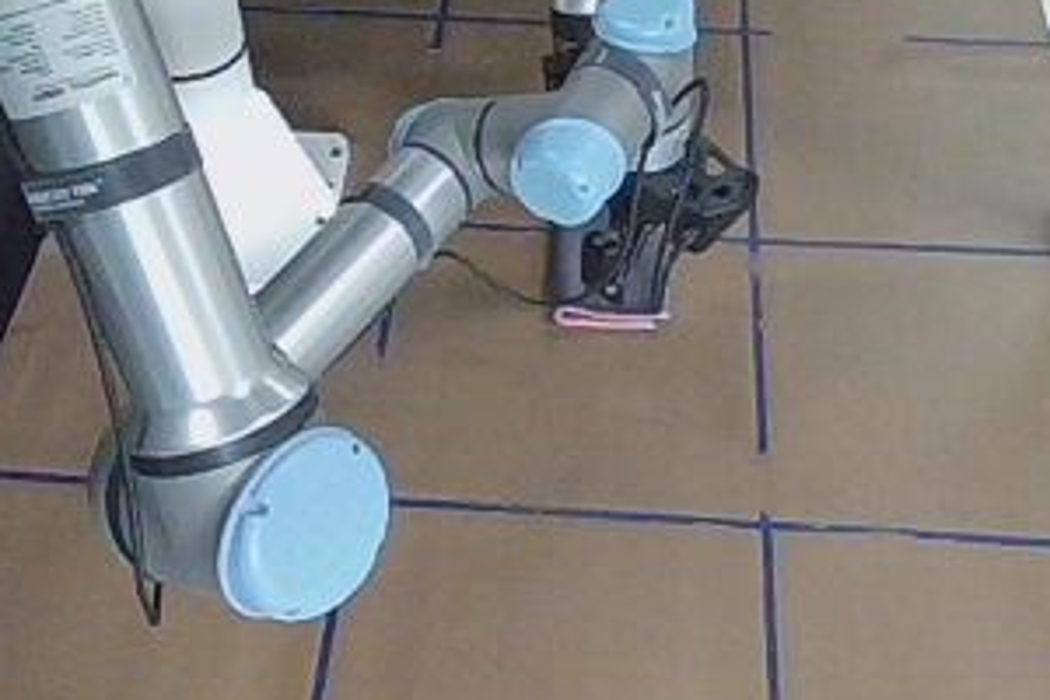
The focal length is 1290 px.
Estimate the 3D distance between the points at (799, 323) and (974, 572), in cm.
34.4
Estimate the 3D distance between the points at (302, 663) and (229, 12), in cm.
63.3
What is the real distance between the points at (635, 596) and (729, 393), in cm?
27.6
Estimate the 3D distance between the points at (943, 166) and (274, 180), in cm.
78.5
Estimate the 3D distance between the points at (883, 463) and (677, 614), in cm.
27.9
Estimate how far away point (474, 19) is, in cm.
170.1
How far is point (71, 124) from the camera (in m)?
0.64
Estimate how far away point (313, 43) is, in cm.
167.5
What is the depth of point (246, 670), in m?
1.15
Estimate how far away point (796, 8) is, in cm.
171.8
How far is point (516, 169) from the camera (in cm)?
96.3
